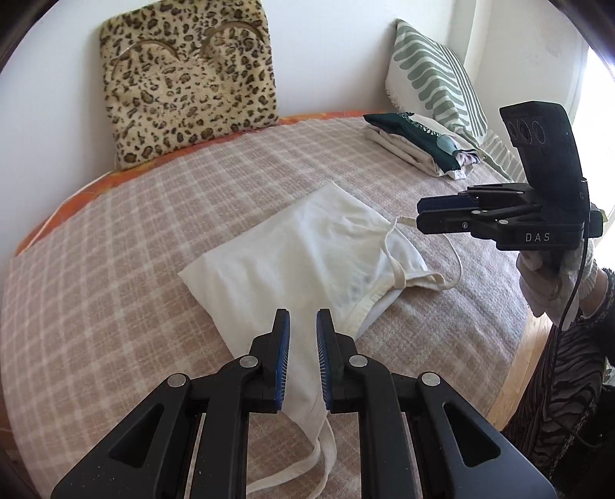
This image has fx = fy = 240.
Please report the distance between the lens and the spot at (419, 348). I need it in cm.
18.5 cm
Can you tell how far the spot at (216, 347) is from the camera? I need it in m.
0.177 m
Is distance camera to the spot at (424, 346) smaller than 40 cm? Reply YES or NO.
YES
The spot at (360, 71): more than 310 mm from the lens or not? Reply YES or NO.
YES
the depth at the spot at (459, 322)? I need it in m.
0.202 m
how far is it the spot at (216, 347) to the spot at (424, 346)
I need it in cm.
18.3 cm
